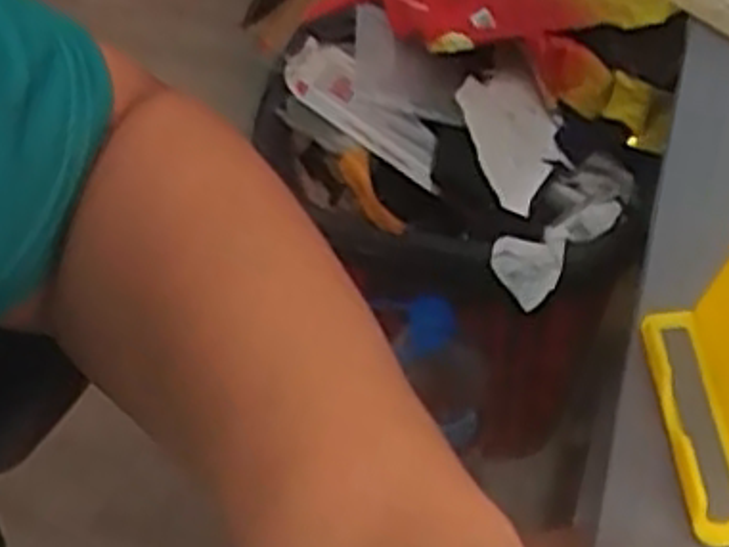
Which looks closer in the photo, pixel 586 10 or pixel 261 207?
pixel 261 207

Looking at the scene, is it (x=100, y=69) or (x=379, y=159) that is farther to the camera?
(x=379, y=159)

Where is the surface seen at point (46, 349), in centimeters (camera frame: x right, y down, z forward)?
(-10.8, 2.7, 40.4)

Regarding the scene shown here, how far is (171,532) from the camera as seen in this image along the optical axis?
41.89 inches

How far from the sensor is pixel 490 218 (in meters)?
0.818

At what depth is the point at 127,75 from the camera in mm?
402

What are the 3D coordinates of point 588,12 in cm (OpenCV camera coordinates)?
(17.7, -20.7, 86.9)

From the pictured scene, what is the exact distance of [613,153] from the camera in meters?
0.888

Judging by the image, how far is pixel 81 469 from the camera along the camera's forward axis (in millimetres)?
1111

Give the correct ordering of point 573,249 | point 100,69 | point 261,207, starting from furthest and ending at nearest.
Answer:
point 573,249 > point 100,69 > point 261,207

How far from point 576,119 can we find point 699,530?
653 millimetres

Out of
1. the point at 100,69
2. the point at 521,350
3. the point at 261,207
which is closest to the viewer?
the point at 261,207

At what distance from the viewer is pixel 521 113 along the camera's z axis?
2.918ft

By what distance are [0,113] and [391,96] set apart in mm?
548

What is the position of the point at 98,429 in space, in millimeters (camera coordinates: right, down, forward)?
(-250, 150, 1099)

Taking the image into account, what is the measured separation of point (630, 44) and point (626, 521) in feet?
2.094

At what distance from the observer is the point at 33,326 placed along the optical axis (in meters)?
0.402

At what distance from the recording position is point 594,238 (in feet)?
2.684

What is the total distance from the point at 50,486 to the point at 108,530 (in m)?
0.077

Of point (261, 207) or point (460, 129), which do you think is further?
point (460, 129)

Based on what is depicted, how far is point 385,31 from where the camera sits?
0.961 metres

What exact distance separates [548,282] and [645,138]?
0.149m

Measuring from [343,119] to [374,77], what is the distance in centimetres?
7.6
